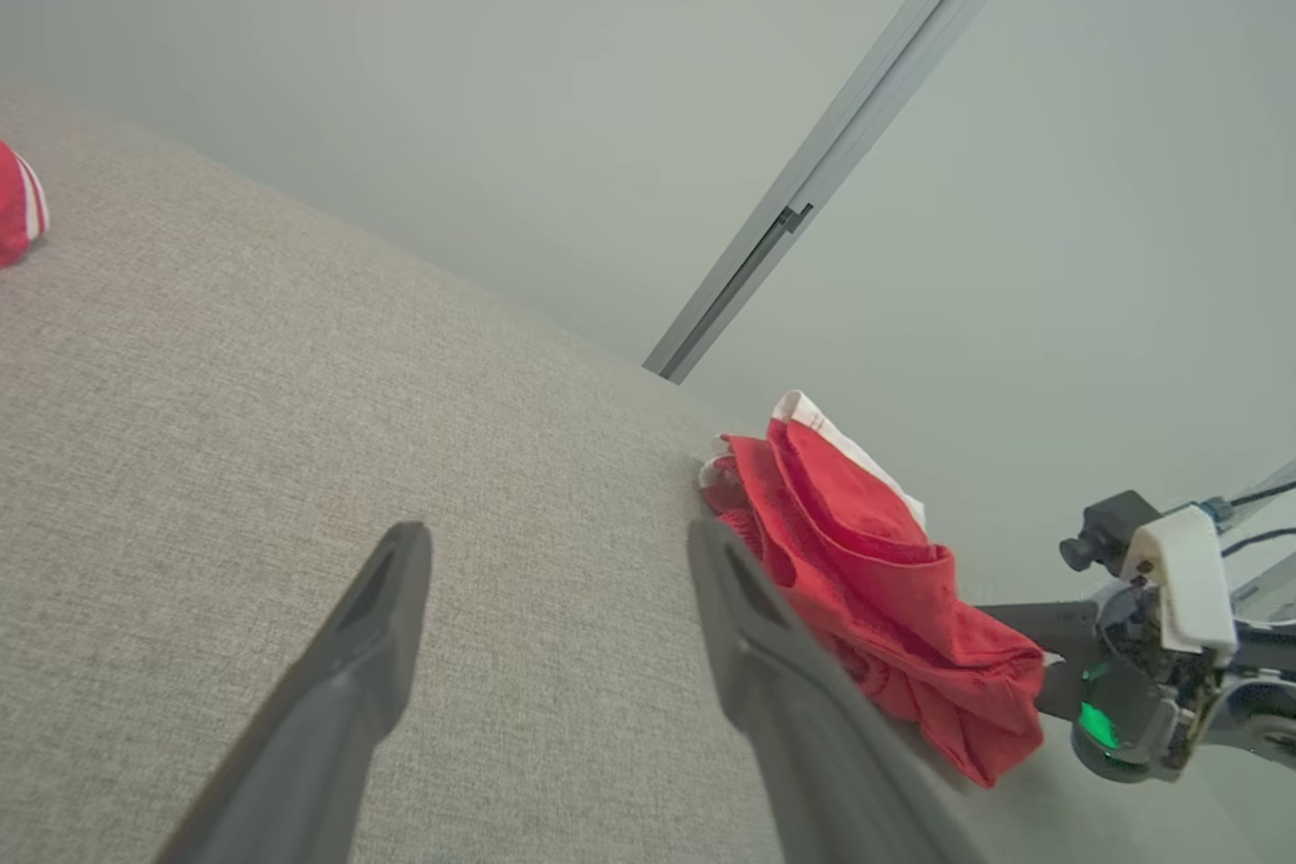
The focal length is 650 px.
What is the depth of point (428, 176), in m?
0.648
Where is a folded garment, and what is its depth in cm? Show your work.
Location: (865, 557)
Opposite edges: (757, 439), (1026, 757)
Size in the image = sqrt((1026 - 757)**2 + (757 - 439)**2) = 417 px
Actual size ~ 18.6 cm
Distance from the camera = focal length * actual size / size in the image = 650 * 18.6 / 417 = 29.0 cm
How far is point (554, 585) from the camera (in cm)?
24.5
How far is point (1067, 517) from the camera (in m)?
1.041
